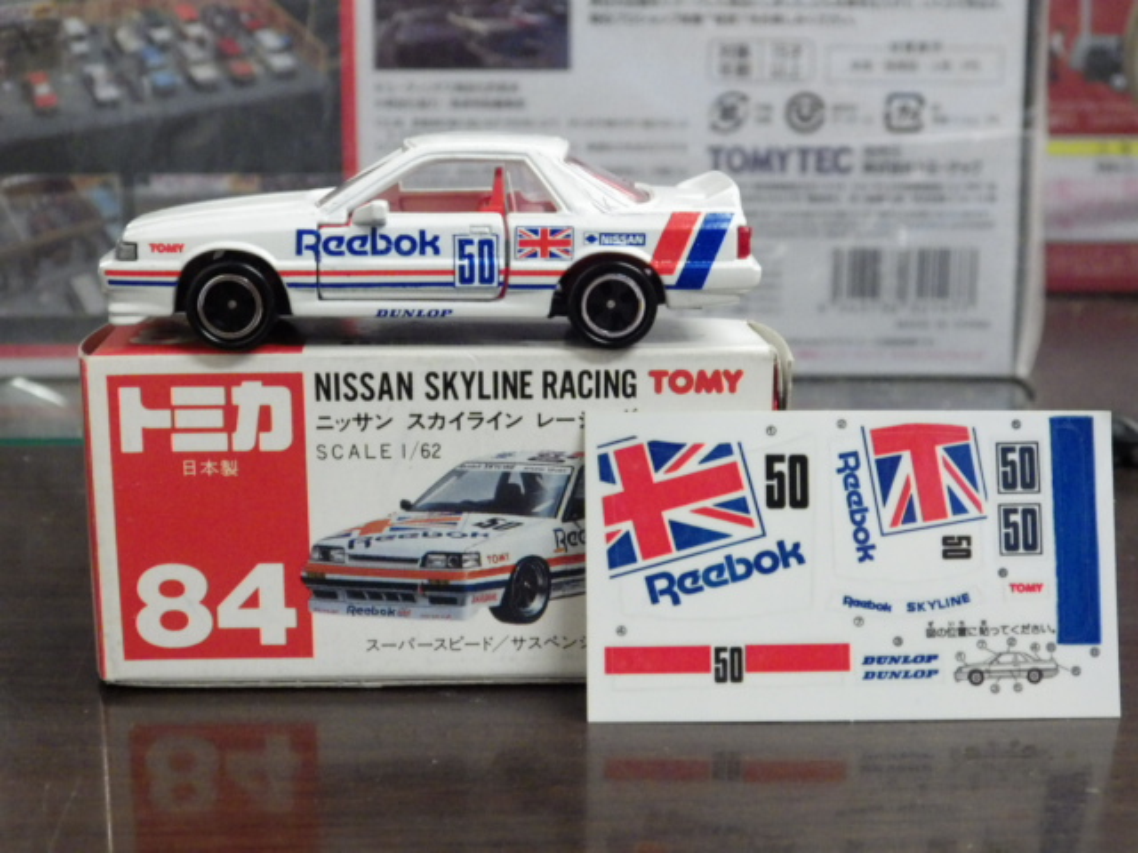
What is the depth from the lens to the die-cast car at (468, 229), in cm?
22.8
